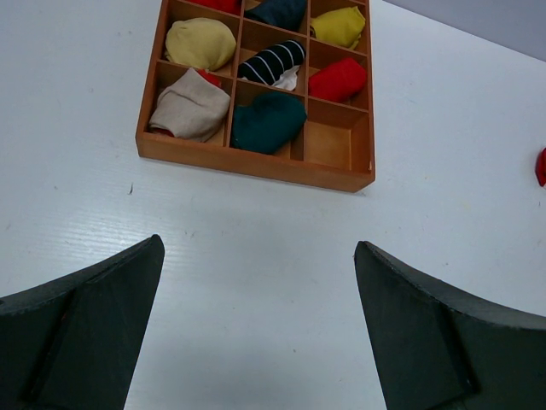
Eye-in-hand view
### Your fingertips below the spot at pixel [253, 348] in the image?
No

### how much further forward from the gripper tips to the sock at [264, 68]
Roughly 28.5 cm

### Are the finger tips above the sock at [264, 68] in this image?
No

